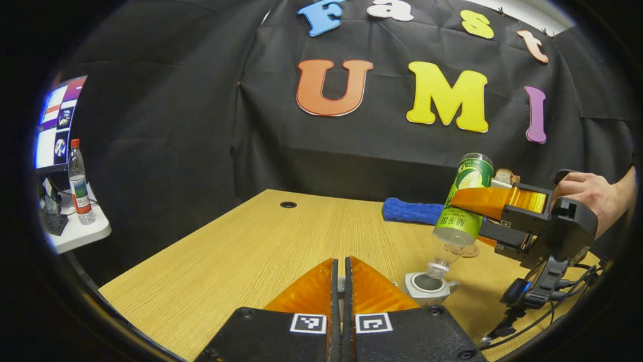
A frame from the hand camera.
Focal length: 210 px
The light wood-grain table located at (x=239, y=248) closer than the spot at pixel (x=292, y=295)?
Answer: No
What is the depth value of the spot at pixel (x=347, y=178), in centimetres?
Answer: About 73.2 centimetres
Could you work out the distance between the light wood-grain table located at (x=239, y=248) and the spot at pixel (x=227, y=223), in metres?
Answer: About 0.125 metres
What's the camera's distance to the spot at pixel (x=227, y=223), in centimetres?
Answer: About 44.3 centimetres
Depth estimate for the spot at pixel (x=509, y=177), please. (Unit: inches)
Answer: About 17.7 inches
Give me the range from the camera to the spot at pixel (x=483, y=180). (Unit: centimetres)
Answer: About 17.2 centimetres
